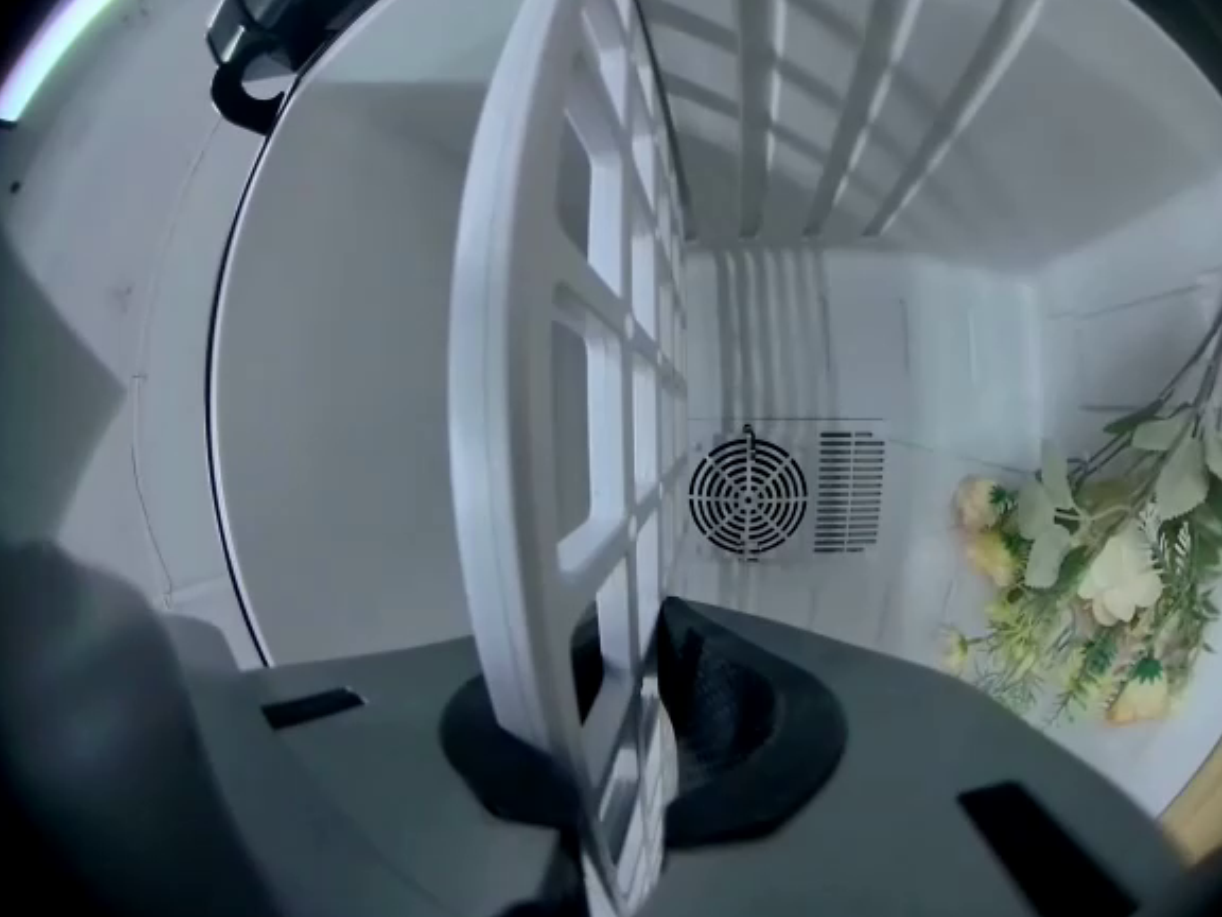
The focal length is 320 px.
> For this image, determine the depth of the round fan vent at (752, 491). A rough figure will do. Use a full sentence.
From the viewpoint of this photo, the round fan vent at (752, 491) is 8 inches away.
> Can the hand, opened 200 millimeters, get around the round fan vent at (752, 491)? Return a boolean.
True
